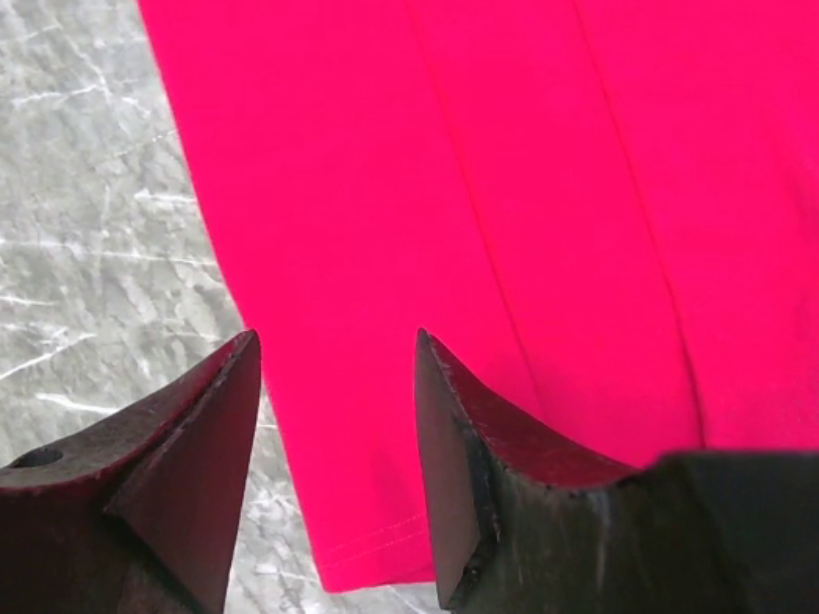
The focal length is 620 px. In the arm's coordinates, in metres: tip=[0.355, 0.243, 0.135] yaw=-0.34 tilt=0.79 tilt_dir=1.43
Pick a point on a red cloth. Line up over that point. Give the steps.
Red cloth: pixel (529, 130)
Where the gripper would land: (398, 288)
Offset right in the image: about 0.052 m
Offset up in the image: about 0.064 m
Image right, in the arm's axes = (cos(yaw), sin(yaw)) = (cos(-0.34), sin(-0.34)) = (0.943, -0.333)
Image up, in the arm's axes = (-sin(yaw), cos(yaw)) = (0.333, 0.943)
Move = offset right * image right + offset up * image up = 0.052 * (0.943, -0.333) + 0.064 * (0.333, 0.943) = (0.070, 0.043) m
New position = tip + move = (0.355, 0.243) + (0.070, 0.043) = (0.425, 0.286) m
Length of the move = sqrt(0.070^2 + 0.043^2) = 0.082 m
Lined up before the move (within 0.02 m)? 0.082 >= 0.02, so no
